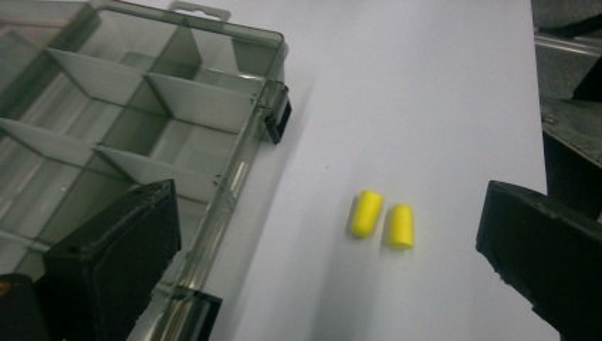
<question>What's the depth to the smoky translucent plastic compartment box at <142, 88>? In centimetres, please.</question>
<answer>17 centimetres</answer>
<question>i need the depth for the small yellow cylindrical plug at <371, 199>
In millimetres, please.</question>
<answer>170 millimetres</answer>
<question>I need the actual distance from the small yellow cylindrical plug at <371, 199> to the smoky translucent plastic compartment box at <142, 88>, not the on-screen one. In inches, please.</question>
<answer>5 inches</answer>
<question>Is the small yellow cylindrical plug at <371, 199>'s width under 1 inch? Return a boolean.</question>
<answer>True</answer>
